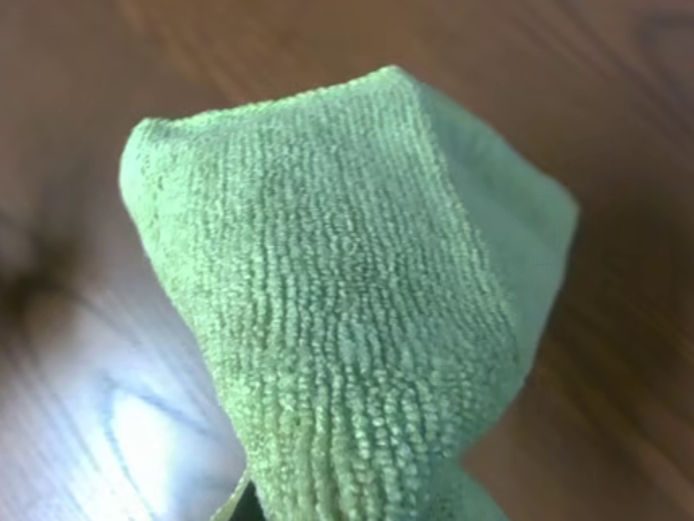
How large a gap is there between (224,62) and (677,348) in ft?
1.268

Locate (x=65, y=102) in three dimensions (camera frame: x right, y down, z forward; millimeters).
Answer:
(-239, -134, 427)

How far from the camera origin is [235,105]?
412mm

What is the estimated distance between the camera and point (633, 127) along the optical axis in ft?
1.253

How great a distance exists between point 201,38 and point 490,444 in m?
0.380

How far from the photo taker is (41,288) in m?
0.400

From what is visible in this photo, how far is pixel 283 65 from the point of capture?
41.4cm

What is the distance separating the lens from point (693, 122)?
0.379m

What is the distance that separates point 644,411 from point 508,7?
0.301m

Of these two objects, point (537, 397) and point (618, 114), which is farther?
point (618, 114)

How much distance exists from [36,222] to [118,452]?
197 millimetres

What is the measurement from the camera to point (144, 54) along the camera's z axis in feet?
1.405

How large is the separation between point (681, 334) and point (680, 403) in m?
0.044

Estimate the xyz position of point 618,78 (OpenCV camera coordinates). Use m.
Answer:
(0.192, -0.129, 0.389)

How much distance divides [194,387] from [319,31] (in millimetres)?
292

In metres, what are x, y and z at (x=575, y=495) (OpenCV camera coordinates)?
(0.145, 0.151, 0.345)

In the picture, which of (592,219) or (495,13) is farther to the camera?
(495,13)

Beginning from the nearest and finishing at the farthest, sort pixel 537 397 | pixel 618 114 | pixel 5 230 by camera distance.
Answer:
pixel 537 397, pixel 618 114, pixel 5 230

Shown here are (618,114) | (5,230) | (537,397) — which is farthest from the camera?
(5,230)

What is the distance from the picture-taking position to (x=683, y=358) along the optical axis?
1.160 feet

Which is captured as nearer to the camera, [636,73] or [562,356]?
[562,356]

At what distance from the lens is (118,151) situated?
415mm

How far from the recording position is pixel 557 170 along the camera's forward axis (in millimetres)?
381
